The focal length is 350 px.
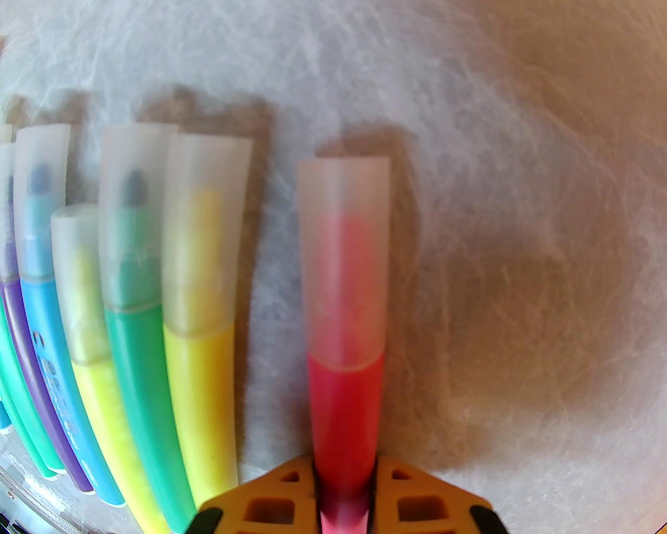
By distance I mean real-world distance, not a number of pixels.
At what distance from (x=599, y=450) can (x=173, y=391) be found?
144 millimetres

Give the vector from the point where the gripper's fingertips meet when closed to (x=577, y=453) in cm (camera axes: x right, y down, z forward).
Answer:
(8.5, 1.1, 0.1)

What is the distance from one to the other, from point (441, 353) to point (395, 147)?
0.044 metres

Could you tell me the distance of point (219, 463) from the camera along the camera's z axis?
0.077 metres

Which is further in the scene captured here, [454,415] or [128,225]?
[454,415]

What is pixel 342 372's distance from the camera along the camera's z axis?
0.199ft

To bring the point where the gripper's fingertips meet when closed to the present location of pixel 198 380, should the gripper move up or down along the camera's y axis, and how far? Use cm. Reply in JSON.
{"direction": "up", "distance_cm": 3.0}

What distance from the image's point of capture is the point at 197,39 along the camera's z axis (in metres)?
0.051

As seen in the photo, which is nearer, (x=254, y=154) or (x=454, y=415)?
(x=254, y=154)

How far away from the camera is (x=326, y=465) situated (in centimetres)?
7.2

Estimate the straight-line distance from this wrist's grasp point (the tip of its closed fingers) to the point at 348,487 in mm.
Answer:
16

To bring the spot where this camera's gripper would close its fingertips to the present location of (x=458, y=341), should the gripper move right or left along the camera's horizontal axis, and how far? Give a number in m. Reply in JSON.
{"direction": "right", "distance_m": 0.025}

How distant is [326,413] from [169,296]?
0.123 feet

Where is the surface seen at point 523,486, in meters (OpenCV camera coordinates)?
(0.068, 0.072, 0.096)

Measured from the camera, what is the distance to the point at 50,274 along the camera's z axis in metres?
0.060

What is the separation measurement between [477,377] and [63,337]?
0.103 m

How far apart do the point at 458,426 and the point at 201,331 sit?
6.8 cm

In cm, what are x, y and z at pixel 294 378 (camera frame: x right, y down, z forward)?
(-1.0, 2.1, 7.8)

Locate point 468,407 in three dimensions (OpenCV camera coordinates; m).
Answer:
(0.034, 0.031, 0.081)

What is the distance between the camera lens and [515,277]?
0.221 feet

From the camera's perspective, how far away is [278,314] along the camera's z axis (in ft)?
0.237

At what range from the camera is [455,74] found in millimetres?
53

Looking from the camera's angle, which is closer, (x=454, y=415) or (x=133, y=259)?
(x=133, y=259)

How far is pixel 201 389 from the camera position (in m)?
0.067

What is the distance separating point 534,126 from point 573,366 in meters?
0.062
